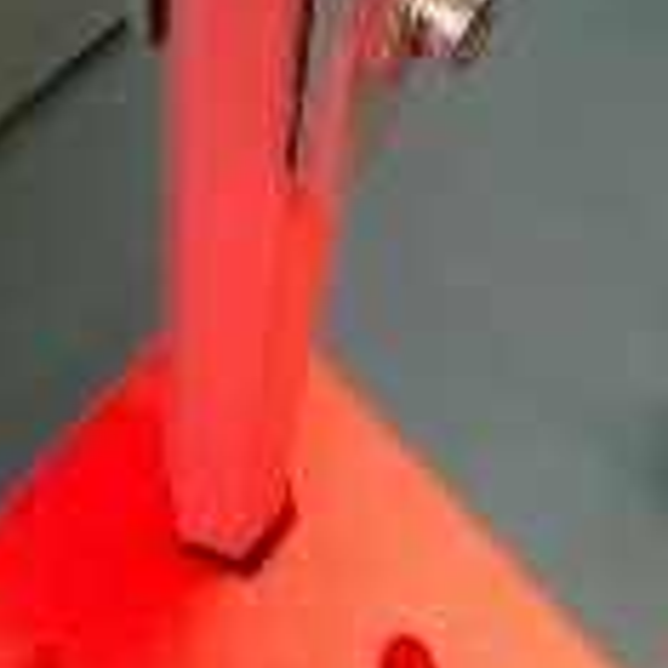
[request] For my depth test, please say which of the spot at (82, 493) and the spot at (476, 168) is the farther object.
[reply] The spot at (476, 168)
[request] what depth is the spot at (31, 625) at
[reply] 22.2 centimetres
[request] Which one is deeper in the image, the spot at (282, 573) or the spot at (179, 276)?
[reply] The spot at (282, 573)
[request] Distance to the spot at (665, 276) exceeds distance to the spot at (231, 419) by how much?
[reply] 19.3 centimetres
[request] Q: distance between the spot at (31, 625) and the spot at (179, 276)?
[reply] 9.9 centimetres
[request] Length of the straight line joining the spot at (476, 168) and the spot at (82, 493)?
[reply] 21.0 centimetres
